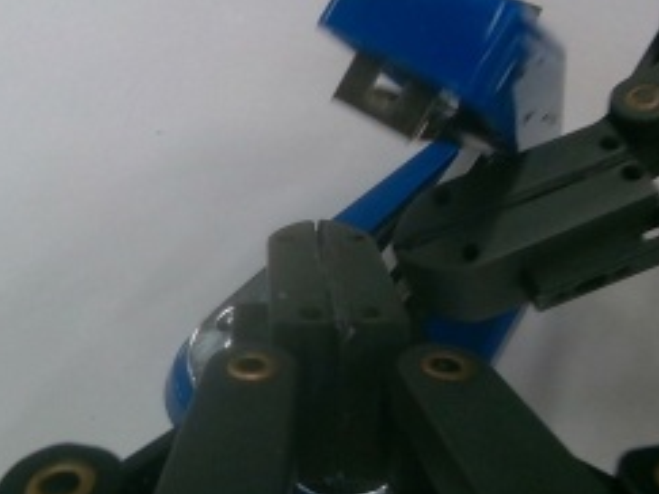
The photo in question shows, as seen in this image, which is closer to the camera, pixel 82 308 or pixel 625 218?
pixel 625 218

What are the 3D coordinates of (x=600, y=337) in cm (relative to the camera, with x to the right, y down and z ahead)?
(7.3, 2.5, 17.0)

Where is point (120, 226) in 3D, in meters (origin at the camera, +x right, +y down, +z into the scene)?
(-0.061, -0.006, 0.165)

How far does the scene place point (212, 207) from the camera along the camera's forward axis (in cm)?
17.7

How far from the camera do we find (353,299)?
6.9 centimetres

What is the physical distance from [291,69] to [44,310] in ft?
0.447

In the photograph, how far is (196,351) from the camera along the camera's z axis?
0.118m

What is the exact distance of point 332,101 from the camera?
8.72 inches

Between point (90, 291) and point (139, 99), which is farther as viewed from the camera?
point (139, 99)

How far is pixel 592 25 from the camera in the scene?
0.293 m

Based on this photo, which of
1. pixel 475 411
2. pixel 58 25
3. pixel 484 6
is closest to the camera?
pixel 475 411

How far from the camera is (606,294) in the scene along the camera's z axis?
181mm

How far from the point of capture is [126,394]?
5.26 inches

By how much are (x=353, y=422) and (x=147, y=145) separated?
14.8 centimetres

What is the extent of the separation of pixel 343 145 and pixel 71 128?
0.093 m

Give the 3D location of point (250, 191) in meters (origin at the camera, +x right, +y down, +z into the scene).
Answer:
(-0.025, -0.018, 0.184)

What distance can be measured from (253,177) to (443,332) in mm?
82

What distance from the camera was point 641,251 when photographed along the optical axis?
102 millimetres

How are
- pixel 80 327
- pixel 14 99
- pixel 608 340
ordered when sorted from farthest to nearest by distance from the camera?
1. pixel 14 99
2. pixel 608 340
3. pixel 80 327

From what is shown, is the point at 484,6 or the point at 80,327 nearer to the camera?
the point at 484,6

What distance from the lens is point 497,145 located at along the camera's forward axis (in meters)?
0.109

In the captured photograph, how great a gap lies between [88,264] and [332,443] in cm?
11.1

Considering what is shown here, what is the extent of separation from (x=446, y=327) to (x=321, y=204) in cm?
6.3
